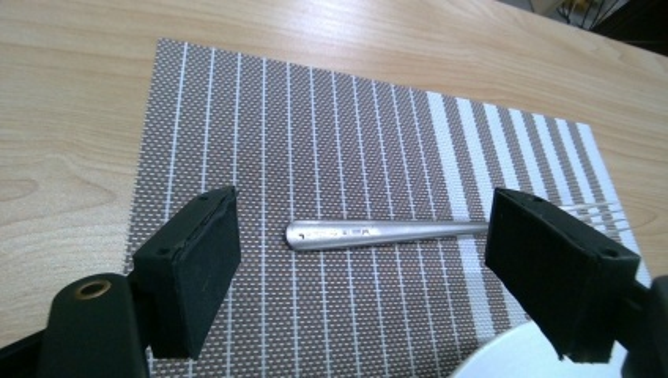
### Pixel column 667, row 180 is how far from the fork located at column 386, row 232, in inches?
10.7 in

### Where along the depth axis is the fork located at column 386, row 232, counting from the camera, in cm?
16.2 cm

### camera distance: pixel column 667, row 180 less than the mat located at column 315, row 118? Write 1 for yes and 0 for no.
0

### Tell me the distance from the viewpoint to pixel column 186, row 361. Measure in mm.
120 mm

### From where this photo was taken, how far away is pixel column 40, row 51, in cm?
14.3 cm

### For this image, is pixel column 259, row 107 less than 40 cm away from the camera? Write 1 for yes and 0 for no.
1

